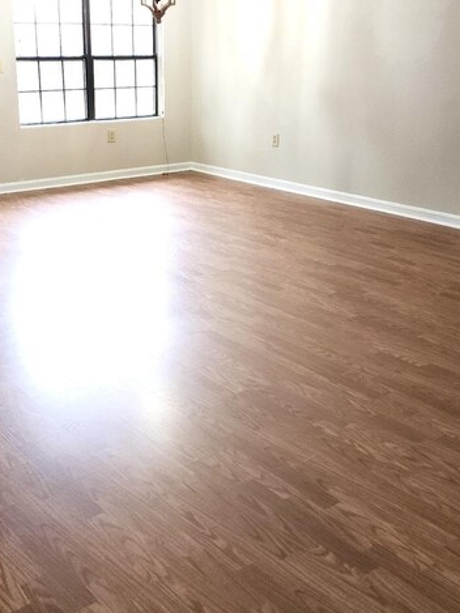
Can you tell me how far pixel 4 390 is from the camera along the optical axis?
2673 mm

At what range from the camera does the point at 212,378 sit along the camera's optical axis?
9.20 feet

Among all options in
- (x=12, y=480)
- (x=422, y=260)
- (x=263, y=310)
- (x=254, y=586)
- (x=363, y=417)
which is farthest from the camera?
(x=422, y=260)

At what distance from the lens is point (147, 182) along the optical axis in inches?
258

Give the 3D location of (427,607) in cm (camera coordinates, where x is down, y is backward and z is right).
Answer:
(70, -178, 46)

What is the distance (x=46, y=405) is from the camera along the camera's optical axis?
2.57 meters

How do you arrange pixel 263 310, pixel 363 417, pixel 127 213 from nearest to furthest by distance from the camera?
pixel 363 417
pixel 263 310
pixel 127 213

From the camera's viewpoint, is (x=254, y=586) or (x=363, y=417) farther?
(x=363, y=417)

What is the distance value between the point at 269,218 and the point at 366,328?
213 cm

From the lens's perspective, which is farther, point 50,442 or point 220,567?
point 50,442

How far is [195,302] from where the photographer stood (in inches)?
141

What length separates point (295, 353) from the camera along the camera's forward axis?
3.04 meters

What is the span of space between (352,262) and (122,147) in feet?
10.5

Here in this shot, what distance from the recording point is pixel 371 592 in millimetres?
1812

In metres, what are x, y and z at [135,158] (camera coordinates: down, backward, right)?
(-1.49, -6.72, -0.96)

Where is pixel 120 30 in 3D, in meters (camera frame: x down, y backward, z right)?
(-2.68, -6.30, -1.06)

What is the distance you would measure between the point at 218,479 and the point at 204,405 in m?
0.44

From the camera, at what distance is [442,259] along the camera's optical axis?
435cm

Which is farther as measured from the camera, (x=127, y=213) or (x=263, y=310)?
(x=127, y=213)

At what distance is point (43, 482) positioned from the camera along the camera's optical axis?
214 cm

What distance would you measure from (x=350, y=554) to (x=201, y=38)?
5844mm

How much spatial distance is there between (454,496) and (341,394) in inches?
25.0

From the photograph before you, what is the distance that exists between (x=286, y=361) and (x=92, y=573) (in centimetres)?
137
